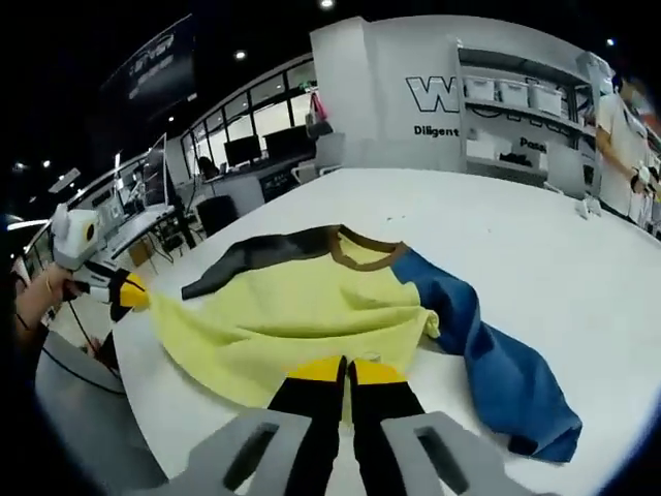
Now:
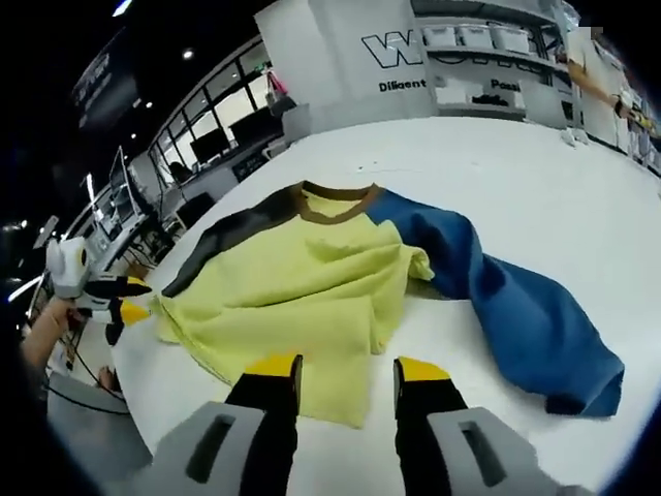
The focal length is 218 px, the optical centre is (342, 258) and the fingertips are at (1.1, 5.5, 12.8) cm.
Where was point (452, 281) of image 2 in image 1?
[454, 340]
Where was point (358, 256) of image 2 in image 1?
[383, 311]
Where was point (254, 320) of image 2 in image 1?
[272, 349]
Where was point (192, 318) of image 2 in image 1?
[210, 331]
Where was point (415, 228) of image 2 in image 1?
[432, 293]
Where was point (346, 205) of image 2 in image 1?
[374, 255]
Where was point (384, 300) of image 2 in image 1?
[399, 351]
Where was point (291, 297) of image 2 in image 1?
[313, 334]
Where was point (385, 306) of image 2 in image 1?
[399, 356]
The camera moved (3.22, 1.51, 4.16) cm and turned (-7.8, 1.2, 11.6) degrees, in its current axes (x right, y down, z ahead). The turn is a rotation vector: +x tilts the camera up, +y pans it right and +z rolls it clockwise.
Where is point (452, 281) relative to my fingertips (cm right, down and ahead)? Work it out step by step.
In image 1: (454, 340)
Lens distortion: too large to triangulate
Depth ~ 16.8 cm
Right of the camera ~ 9.3 cm
Down from the camera ~ 1.9 cm
From the fingertips = (right, down, depth) - fingertips = (9.3, 1.9, 16.8) - (1.1, 5.5, 12.8) = (8.2, -3.6, 4.0) cm
Between the fingers? no
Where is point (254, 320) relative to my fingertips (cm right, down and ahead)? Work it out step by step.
In image 1: (272, 349)
Lens distortion: too large to triangulate
Depth ~ 17.4 cm
Right of the camera ~ -7.7 cm
Down from the camera ~ 5.4 cm
From the fingertips = (right, down, depth) - fingertips = (-7.7, 5.4, 17.4) - (1.1, 5.5, 12.8) = (-8.8, -0.1, 4.6) cm
Between the fingers? no
